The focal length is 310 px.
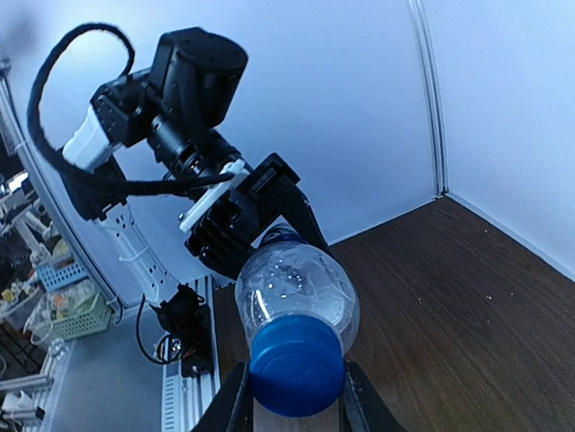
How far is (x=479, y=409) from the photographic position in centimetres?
32.1

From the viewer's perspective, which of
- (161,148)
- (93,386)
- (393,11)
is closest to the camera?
(161,148)

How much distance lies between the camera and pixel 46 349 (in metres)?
0.620

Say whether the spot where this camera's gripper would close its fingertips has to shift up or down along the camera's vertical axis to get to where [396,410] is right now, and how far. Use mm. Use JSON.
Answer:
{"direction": "down", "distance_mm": 238}

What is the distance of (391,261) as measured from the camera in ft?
2.154

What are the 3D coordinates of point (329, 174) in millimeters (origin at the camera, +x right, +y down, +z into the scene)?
(93, -99, 751)

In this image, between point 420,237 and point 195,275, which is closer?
point 420,237

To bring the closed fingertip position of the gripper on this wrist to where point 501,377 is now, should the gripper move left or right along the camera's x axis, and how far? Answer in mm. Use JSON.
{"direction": "right", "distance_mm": 323}

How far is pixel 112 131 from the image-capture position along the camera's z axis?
0.838 feet

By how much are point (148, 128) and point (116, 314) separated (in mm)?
711

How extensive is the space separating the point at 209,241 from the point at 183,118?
100 millimetres

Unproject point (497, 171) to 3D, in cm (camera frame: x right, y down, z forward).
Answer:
(48.5, -10.1, 60.4)

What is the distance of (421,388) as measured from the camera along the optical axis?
388 mm

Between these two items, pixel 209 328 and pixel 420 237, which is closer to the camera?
pixel 209 328

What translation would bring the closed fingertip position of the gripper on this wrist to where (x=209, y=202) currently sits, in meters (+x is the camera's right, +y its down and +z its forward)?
(-0.046, -0.061, 0.068)

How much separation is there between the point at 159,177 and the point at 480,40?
2.563ft

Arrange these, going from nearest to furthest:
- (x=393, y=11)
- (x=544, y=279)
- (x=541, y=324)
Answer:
(x=541, y=324)
(x=544, y=279)
(x=393, y=11)

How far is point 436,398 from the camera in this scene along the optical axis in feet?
1.198

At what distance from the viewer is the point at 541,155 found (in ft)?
1.495

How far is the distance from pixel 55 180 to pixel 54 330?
0.433 meters

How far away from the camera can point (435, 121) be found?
2.463ft

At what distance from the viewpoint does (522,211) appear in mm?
555

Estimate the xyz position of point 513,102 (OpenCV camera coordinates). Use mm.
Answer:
(451, -228, 478)

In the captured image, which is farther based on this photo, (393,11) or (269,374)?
(393,11)

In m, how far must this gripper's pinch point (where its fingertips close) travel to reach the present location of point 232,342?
0.547

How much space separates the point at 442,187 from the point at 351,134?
0.350 meters

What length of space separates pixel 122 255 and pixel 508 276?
2.391ft
